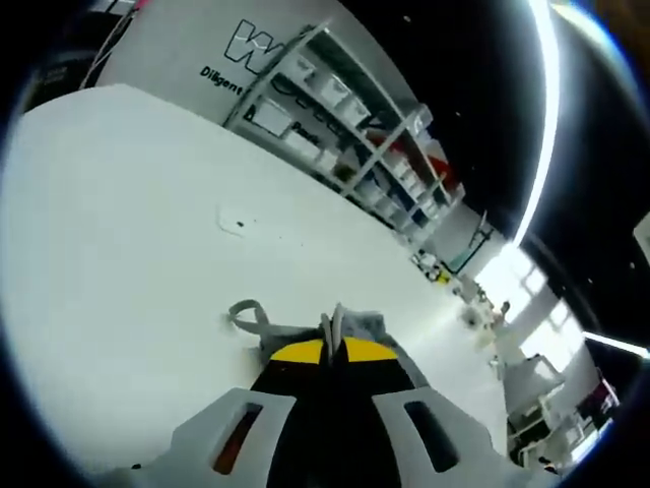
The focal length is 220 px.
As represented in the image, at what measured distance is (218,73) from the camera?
146.0 cm

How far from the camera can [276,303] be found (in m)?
0.198

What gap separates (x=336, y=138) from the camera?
8.710ft

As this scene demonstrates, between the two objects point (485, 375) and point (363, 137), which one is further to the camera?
point (363, 137)

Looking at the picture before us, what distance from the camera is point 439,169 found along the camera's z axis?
13.359 ft

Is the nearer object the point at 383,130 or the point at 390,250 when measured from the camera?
the point at 390,250

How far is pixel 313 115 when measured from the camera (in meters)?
2.293

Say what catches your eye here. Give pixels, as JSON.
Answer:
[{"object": "counter stand pale metal shelves", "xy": [345, 132]}, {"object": "long bright light strip", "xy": [549, 132]}, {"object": "wall bearing large lettering", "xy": [244, 46]}, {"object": "white counter", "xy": [122, 224]}]

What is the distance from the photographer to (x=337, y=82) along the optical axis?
1.537 meters

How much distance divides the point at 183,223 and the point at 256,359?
15.1 cm

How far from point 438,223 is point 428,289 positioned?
454.8 centimetres

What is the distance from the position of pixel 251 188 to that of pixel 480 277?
5.782 metres

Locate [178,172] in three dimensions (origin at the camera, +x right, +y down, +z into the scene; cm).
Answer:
(-21.4, -10.0, 24.1)

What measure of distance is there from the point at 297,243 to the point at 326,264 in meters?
0.058

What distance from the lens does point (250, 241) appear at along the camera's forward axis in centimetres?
25.0

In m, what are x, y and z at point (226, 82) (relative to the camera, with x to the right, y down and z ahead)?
(-1.043, -1.642, 1.577)

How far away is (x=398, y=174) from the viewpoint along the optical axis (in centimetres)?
283.1

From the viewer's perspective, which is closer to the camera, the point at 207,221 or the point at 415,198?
the point at 207,221
